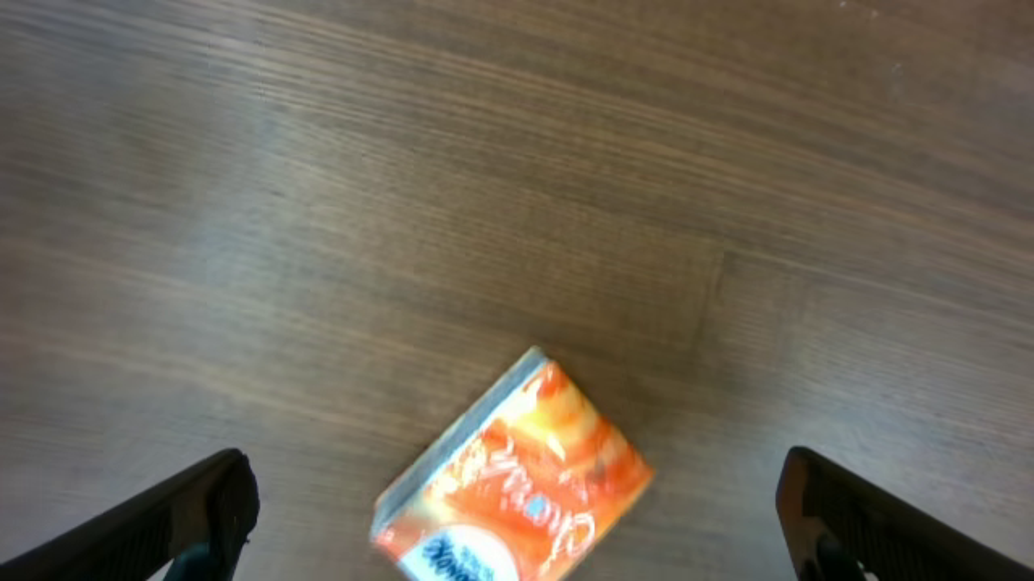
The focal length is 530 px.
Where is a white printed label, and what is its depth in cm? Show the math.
Location: (461, 555)
Edge pixels: (407, 552), (509, 552)
Span in the image = 509 - 407 = 102 px
Actual span: about 2.9 cm
Depth = focal length * actual span / span in the image = 530 * 2.9 / 102 = 15.1 cm
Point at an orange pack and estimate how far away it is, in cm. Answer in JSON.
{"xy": [519, 489], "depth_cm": 15.0}
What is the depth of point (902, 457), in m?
0.208
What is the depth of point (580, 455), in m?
0.154
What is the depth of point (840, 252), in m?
0.206
